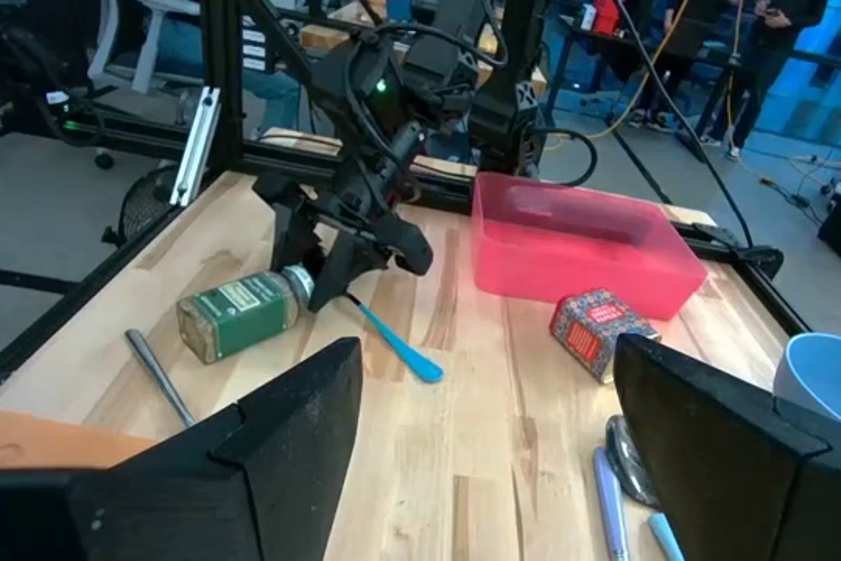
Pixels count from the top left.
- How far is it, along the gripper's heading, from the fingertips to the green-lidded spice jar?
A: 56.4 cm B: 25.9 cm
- B
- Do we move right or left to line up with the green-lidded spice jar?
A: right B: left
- B
